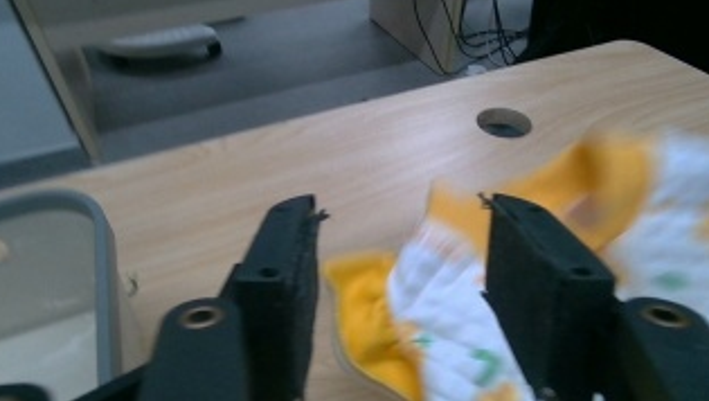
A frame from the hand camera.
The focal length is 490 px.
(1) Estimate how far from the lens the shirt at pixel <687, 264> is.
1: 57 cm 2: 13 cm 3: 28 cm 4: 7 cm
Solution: 3
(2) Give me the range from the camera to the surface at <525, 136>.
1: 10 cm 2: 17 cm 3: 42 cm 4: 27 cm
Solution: 3
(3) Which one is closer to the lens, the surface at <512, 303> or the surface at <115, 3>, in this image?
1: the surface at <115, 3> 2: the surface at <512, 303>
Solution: 2
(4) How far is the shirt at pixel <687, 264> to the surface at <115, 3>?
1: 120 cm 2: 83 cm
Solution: 1
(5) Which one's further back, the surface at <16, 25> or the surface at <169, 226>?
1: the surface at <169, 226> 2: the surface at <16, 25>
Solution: 2
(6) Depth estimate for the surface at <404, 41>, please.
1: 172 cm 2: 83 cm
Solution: 1
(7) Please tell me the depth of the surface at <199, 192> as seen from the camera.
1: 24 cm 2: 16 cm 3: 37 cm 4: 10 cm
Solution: 3
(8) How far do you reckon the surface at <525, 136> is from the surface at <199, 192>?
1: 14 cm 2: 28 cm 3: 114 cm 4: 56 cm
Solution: 2
